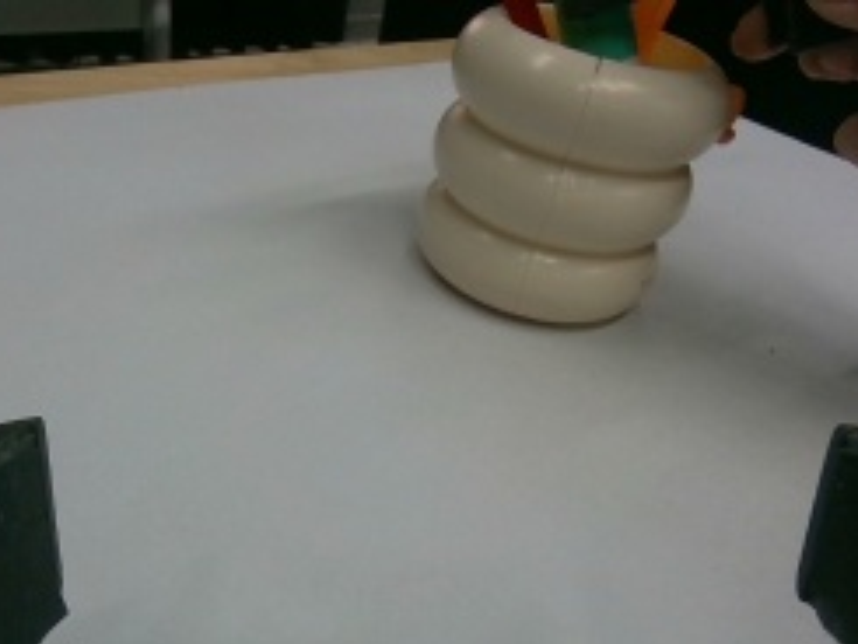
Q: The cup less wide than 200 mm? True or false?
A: true
